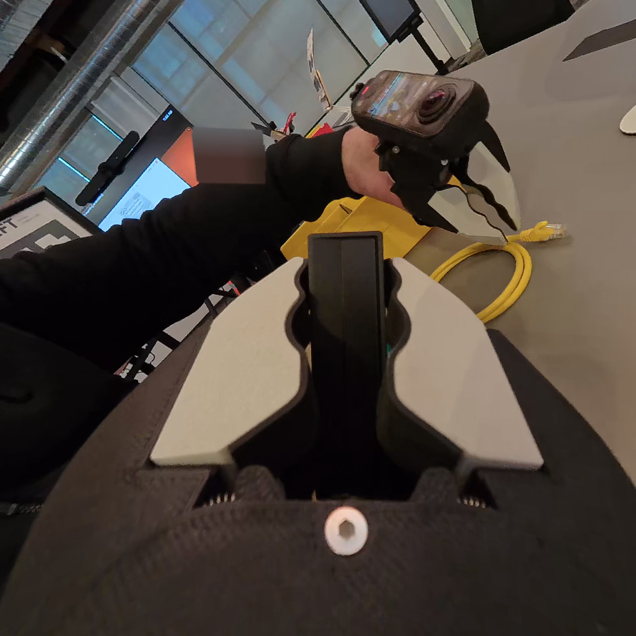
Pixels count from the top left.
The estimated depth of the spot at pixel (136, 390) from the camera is 79 mm.
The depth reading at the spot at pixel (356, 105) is 261 mm.
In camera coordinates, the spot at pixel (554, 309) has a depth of 250 mm.
